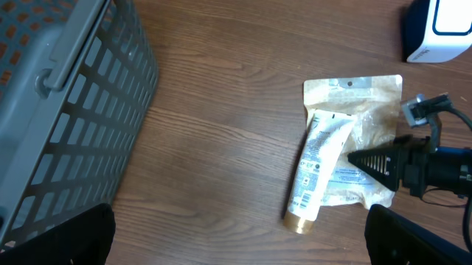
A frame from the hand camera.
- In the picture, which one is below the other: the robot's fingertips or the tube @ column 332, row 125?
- The robot's fingertips
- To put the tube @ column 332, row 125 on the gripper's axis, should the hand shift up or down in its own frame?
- Down
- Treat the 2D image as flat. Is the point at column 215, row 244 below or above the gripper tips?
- Below
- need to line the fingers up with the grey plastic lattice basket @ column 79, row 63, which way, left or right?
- Left
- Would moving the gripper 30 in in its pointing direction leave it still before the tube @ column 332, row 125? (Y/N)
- N
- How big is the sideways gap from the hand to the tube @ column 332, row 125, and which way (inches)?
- Right by 6.5 in
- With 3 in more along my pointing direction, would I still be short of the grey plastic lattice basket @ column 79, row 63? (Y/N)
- Y
